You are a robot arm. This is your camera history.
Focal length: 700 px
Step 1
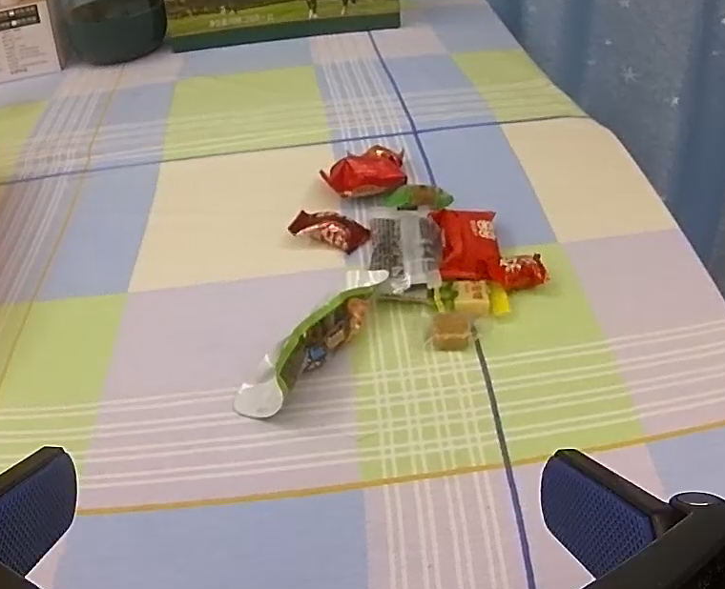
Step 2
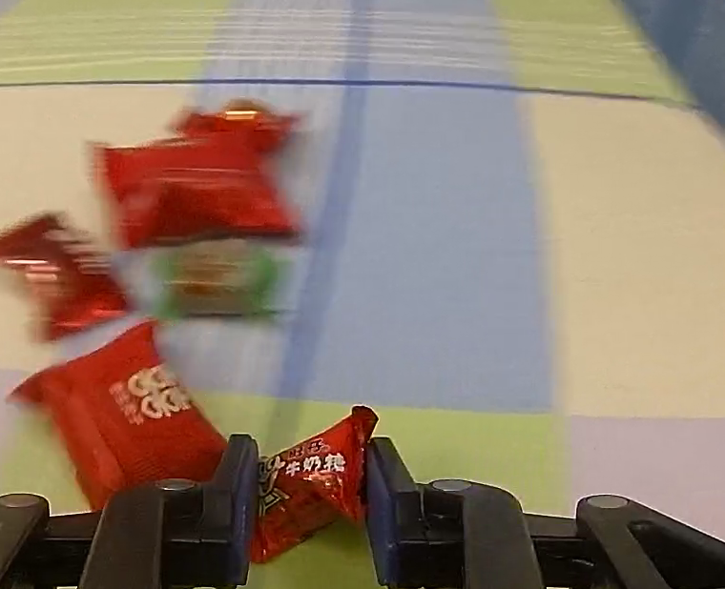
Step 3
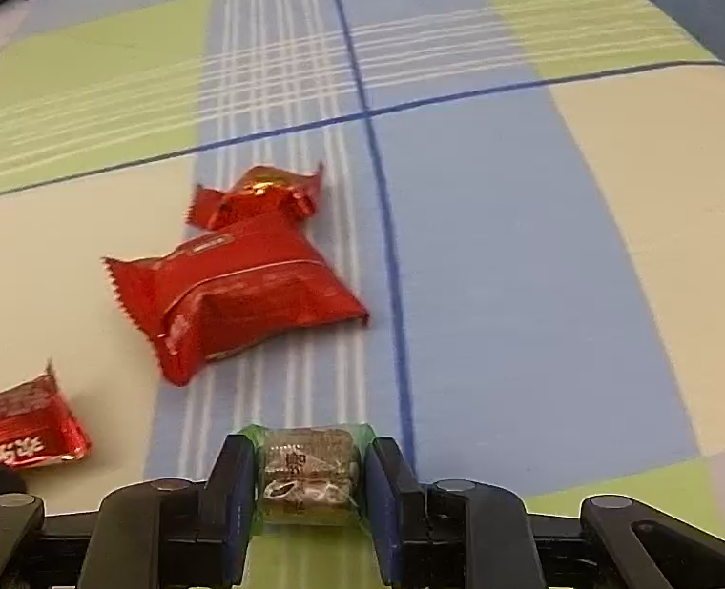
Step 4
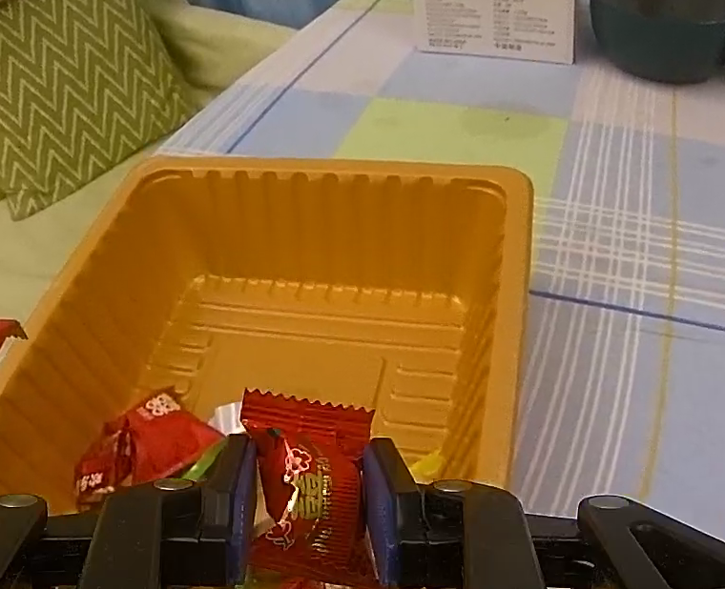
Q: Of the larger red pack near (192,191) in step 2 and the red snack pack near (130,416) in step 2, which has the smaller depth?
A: the red snack pack
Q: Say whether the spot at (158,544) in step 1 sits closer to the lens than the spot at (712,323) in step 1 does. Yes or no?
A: yes
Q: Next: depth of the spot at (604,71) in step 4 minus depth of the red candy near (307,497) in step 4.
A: 39.9 cm
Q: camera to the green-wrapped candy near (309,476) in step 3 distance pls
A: 12.6 cm
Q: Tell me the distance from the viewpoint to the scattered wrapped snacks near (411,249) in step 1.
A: 44.6 cm
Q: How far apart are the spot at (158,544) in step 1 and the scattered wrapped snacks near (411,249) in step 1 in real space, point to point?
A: 23.4 cm
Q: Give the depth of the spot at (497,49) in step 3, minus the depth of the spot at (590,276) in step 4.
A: -6.0 cm
